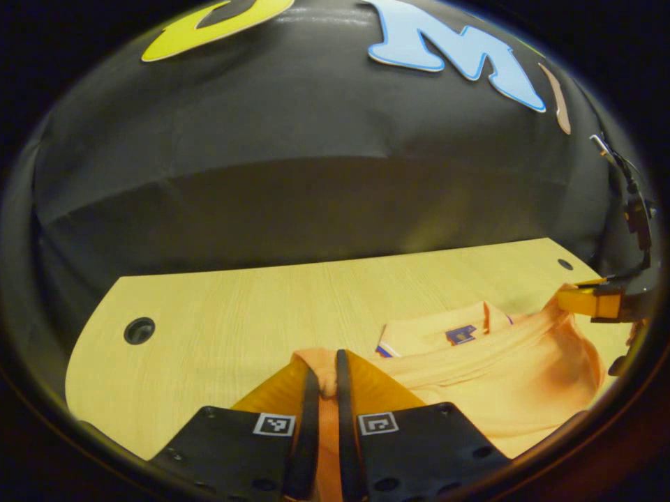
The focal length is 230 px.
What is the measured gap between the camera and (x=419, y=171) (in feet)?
0.98

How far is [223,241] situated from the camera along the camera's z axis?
309mm

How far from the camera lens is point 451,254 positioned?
38.5 centimetres

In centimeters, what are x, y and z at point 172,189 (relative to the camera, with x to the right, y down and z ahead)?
(-23.2, -10.3, 24.8)

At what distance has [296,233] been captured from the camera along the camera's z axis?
325 mm

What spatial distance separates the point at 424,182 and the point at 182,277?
427mm

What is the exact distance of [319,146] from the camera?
0.26 meters

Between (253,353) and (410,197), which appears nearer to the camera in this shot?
(253,353)

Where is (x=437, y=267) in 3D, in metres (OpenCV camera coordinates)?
(0.173, 0.031, 0.348)

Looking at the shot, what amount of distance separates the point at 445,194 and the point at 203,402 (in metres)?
0.45

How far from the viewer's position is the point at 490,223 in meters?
0.39

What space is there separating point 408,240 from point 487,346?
23.5 cm

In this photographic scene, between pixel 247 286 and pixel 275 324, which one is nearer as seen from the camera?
pixel 275 324

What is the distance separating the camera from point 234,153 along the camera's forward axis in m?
0.24

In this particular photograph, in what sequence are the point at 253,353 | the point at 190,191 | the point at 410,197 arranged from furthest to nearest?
1. the point at 410,197
2. the point at 190,191
3. the point at 253,353

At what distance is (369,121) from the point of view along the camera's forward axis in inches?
9.83

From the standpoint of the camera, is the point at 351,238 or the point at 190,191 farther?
the point at 351,238

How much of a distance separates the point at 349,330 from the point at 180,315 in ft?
0.73

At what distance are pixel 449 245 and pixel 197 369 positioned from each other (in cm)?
45.5

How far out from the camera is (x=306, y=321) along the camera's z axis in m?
0.25

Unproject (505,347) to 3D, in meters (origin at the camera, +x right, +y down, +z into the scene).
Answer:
(0.193, 0.121, 0.172)

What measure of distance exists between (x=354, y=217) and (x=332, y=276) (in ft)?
0.34

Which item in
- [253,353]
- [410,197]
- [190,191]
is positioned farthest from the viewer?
[410,197]
